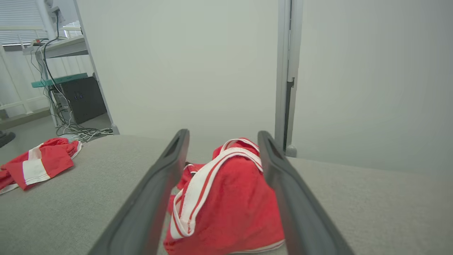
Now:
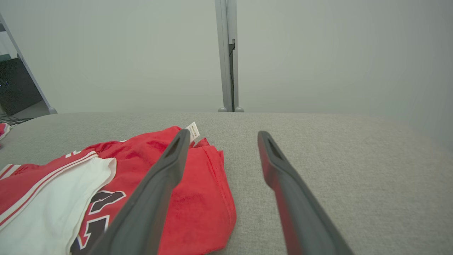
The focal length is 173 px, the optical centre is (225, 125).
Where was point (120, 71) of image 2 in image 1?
[178, 99]
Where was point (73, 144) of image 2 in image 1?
[137, 176]
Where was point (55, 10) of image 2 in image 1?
[132, 44]
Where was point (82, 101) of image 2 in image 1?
[141, 121]
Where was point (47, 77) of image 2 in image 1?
[115, 98]
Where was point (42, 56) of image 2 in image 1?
[115, 81]
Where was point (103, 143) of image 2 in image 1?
hidden
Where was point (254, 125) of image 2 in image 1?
[324, 182]
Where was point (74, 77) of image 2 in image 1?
[138, 101]
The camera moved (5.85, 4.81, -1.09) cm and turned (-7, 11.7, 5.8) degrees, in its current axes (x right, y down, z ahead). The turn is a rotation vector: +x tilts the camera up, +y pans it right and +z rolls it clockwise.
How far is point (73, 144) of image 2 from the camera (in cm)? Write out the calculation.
In image 1: (137, 176)
Lens distortion: small
Corrected for the turn = (137, 176) rotated by (7, -11.7, -5.8) degrees = (96, 170)
Parallax in y = 170 - 144 = 26 px
Pixels from centre = 170 - 125 = 45 px
Depth = (focal length × move down - pixels from centre × move ahead) / parallax = (173 × 4.81 - 45 × (-1.09)) / 26 = (832.13 - (-49.05)) / 26 = 881.18 / 26 = 33.9 cm
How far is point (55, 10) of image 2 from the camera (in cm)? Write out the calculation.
In image 1: (132, 44)
Lens distortion: too large to triangulate
Estimated depth ≈ 63.3 cm
